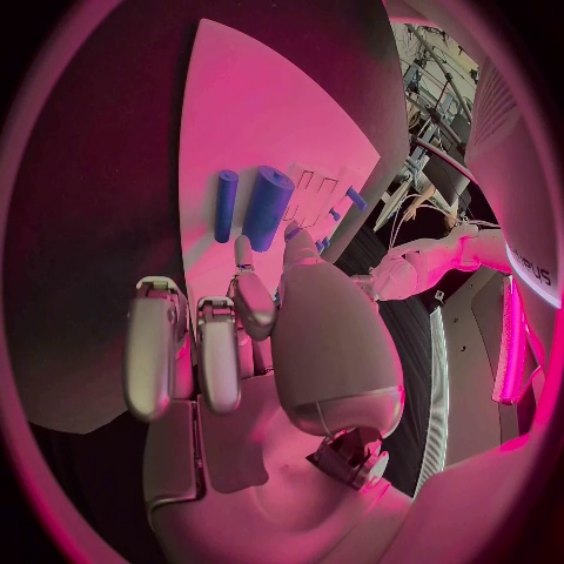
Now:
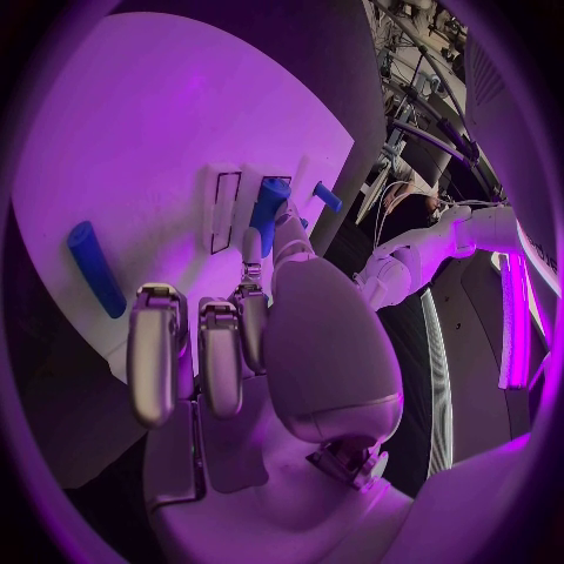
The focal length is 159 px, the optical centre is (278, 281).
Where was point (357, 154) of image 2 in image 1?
[381, 167]
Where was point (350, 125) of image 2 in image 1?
[378, 144]
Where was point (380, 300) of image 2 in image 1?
[389, 291]
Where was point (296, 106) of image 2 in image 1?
[345, 133]
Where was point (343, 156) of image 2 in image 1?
[370, 168]
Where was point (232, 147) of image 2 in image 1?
[308, 154]
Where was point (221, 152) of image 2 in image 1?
[302, 155]
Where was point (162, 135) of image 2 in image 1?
[280, 138]
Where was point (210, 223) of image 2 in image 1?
[288, 198]
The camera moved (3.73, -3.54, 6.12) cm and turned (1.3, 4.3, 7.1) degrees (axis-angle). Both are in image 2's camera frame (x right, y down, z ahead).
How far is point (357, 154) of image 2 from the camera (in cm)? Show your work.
Match in image 1: (381, 167)
Lens distortion: too large to triangulate
Depth by eye: about 29.8 cm
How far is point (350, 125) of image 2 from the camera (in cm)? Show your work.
Match in image 1: (378, 144)
Lens distortion: too large to triangulate
Depth by eye: about 19.0 cm
